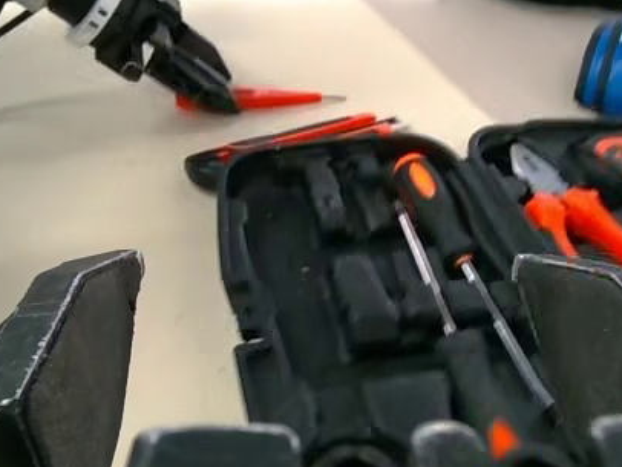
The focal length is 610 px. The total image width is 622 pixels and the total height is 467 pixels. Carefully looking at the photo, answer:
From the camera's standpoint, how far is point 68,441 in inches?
2.55

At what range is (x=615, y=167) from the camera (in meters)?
0.35

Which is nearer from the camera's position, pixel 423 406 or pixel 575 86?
pixel 423 406

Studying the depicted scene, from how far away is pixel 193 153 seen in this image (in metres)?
0.39

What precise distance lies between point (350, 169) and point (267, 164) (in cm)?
4.8

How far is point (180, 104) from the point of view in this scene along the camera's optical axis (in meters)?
0.42

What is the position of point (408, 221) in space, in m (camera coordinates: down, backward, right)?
(-0.007, -0.324, 0.051)

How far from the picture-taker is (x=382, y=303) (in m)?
0.28

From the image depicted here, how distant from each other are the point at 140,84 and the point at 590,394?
0.42 meters

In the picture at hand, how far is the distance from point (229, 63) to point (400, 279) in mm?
256

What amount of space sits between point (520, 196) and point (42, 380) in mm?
317

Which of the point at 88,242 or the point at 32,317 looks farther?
the point at 88,242

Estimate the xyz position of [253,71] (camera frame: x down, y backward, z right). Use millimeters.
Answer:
(-122, -458, -43)

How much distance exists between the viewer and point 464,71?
0.47 m

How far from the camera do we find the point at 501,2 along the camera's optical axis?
0.56m

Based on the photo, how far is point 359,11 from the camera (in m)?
0.55

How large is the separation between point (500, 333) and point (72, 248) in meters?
0.22

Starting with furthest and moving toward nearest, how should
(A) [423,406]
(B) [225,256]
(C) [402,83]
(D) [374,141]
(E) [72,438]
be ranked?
(C) [402,83] → (D) [374,141] → (B) [225,256] → (A) [423,406] → (E) [72,438]

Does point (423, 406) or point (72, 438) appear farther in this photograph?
point (423, 406)

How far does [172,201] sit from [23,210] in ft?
0.28

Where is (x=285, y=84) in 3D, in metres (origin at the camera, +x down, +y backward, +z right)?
(-0.109, -0.447, -0.019)

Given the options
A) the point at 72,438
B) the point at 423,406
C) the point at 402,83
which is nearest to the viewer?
the point at 72,438

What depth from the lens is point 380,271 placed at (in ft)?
0.99
